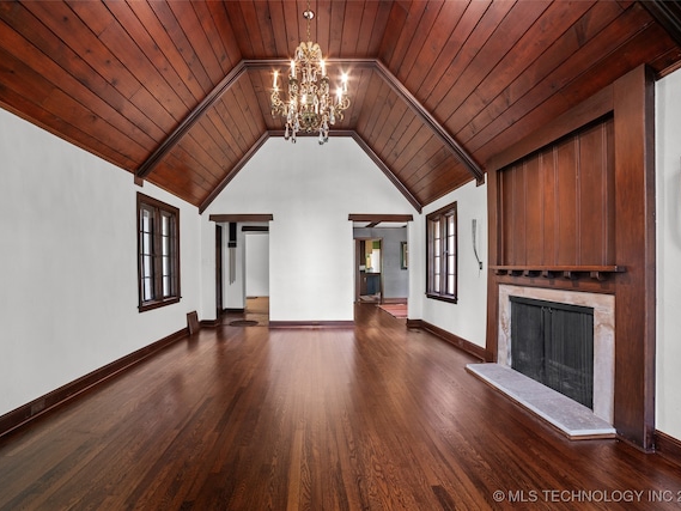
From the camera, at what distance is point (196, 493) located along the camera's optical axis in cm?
181

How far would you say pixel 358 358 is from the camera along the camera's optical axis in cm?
450

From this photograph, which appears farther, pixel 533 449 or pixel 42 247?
pixel 42 247

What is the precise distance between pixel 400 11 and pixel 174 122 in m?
2.79

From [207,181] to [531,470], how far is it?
5.87 m

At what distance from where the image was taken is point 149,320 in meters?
4.64

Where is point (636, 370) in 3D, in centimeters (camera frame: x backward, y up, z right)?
(-232, -74, 191)

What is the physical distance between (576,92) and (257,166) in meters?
5.22

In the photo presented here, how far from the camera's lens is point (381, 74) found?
14.2ft

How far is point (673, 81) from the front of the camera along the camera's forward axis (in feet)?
7.12

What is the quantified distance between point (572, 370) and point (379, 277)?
342 inches

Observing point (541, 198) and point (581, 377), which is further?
point (541, 198)

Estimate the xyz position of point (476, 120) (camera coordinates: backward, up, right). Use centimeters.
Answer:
(-377, 145, 145)

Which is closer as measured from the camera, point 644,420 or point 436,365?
point 644,420

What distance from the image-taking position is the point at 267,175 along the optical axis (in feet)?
22.0

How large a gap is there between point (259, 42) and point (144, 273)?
3272mm

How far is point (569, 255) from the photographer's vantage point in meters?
3.07

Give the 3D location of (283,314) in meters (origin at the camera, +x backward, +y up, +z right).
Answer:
(-6.72, -1.14, -1.12)

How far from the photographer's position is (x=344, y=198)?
678cm

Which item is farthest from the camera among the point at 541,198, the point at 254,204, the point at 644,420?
the point at 254,204

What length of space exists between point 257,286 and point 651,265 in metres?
11.8

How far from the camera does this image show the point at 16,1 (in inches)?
79.9

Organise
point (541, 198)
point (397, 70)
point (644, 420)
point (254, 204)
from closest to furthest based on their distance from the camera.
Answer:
1. point (644, 420)
2. point (541, 198)
3. point (397, 70)
4. point (254, 204)
